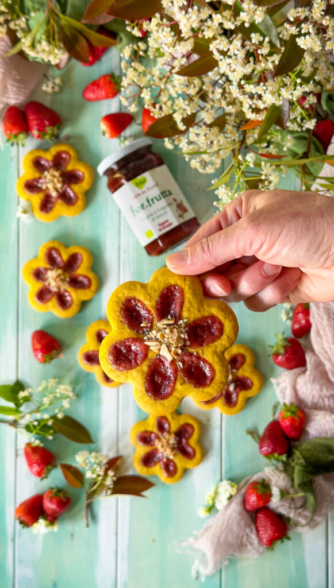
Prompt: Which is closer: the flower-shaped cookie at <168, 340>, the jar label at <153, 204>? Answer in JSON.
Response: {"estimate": "flower-shaped cookie"}

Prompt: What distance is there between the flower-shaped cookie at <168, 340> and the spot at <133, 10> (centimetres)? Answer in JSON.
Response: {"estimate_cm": 21.1}

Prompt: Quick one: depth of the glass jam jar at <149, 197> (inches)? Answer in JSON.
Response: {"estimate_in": 18.7}

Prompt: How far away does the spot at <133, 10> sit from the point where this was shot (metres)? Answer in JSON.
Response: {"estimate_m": 0.377}

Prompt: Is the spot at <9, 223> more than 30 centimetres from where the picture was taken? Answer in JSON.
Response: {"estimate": true}

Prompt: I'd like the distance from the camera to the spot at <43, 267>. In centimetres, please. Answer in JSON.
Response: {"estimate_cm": 51.6}

